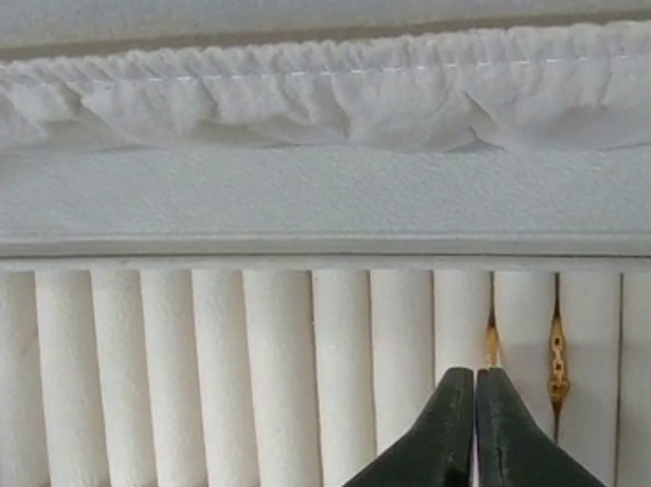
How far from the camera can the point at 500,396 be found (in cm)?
12.0

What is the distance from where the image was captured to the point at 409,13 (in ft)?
0.320

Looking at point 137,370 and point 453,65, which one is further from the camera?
point 137,370

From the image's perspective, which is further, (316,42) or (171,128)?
(171,128)

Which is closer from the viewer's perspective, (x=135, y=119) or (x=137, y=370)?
(x=135, y=119)

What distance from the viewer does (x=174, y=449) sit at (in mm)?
185

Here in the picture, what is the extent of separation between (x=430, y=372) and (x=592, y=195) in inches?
2.10

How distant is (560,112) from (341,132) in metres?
0.035

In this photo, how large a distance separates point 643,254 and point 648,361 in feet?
0.079

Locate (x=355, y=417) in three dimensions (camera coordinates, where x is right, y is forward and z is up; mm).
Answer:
(7, 171, -39)

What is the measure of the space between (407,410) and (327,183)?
2.08 inches

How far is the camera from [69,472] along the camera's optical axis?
7.62 inches

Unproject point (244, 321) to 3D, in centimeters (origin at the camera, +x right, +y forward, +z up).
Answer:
(-1.7, 17.9, -1.8)

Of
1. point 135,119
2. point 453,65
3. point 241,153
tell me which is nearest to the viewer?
point 453,65

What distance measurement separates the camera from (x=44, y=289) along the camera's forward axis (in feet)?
0.630

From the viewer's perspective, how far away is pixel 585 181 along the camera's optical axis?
139mm

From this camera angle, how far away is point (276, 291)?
6.88 inches

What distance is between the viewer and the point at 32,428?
0.195 meters

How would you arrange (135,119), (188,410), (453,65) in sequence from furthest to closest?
(188,410)
(135,119)
(453,65)

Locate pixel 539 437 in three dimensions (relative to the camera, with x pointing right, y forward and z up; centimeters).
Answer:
(2.9, 10.0, -2.7)

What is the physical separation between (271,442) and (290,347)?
0.022m

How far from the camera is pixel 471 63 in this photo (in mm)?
102
